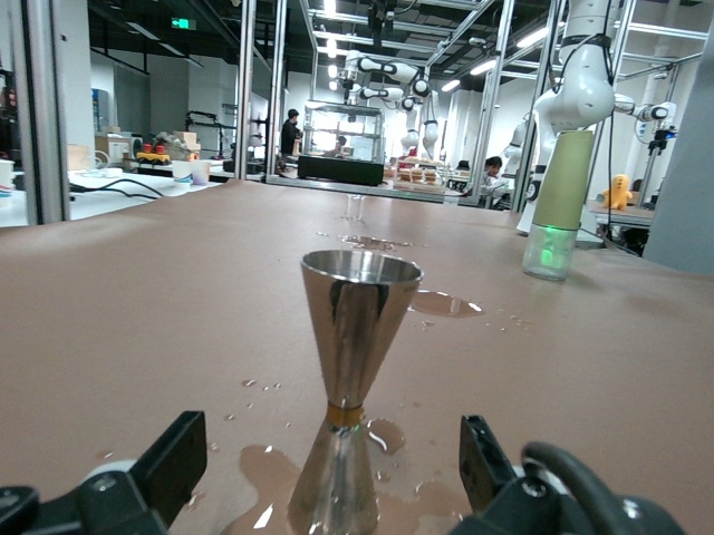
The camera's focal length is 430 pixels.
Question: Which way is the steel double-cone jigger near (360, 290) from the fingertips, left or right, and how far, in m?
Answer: right: 0.011

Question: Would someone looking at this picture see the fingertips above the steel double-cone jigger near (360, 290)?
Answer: no

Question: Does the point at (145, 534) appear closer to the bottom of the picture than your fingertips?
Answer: yes

